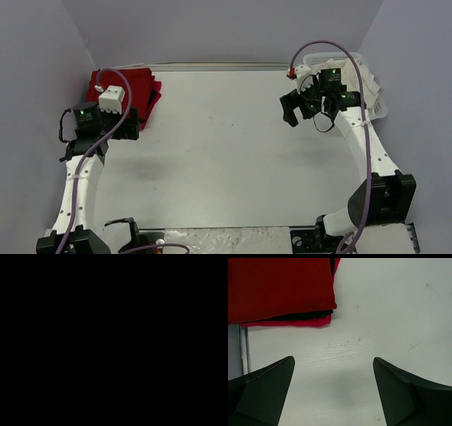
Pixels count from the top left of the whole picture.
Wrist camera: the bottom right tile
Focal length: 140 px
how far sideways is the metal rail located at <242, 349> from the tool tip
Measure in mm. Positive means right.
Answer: -245
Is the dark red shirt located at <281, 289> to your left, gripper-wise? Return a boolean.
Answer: True
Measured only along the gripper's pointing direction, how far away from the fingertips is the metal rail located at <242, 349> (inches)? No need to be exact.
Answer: 5
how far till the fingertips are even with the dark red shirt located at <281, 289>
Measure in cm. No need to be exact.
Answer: 18
